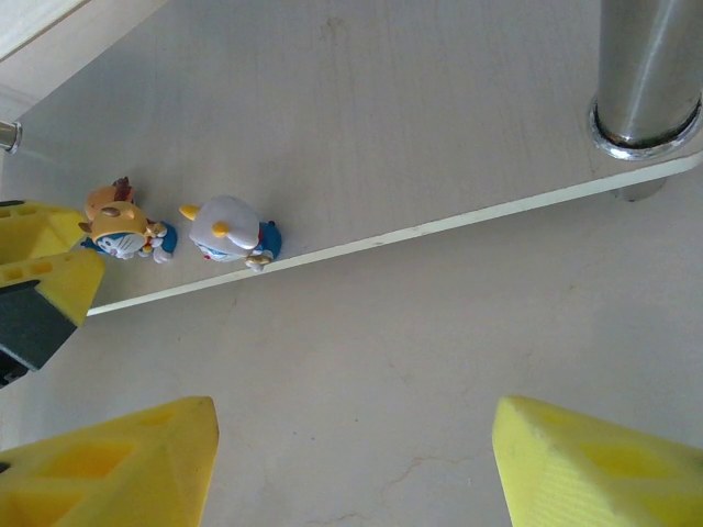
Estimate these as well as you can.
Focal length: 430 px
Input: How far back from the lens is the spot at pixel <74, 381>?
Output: Roughly 41.1 cm.
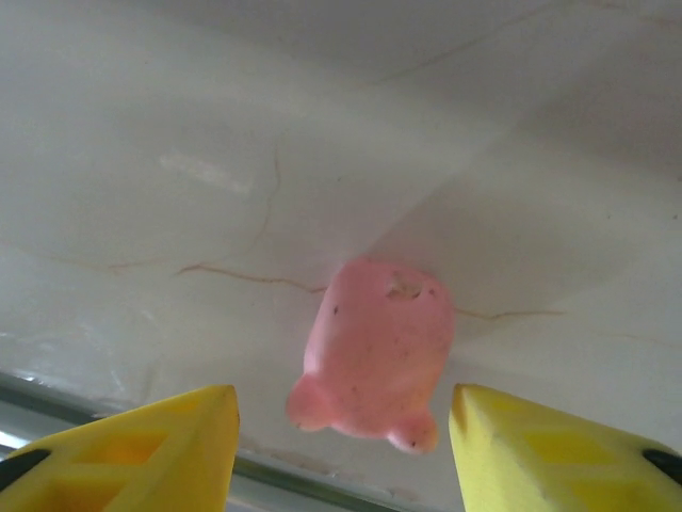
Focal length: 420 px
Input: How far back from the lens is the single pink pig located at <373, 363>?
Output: Roughly 8.7 cm.
